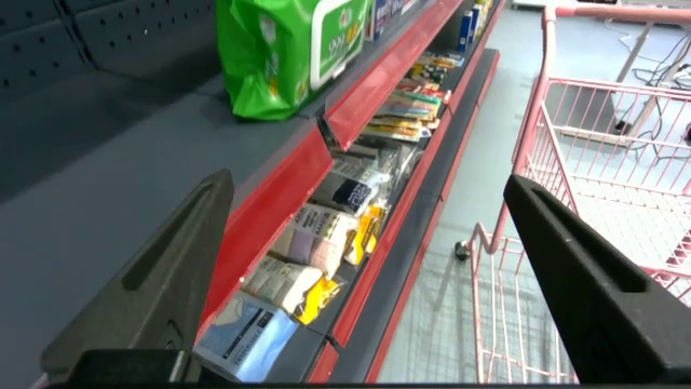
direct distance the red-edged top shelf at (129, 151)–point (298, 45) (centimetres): 16
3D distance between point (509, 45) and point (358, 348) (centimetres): 271
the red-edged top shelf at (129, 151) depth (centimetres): 29
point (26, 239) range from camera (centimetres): 23
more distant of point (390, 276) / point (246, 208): point (390, 276)
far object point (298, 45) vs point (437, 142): point (437, 142)
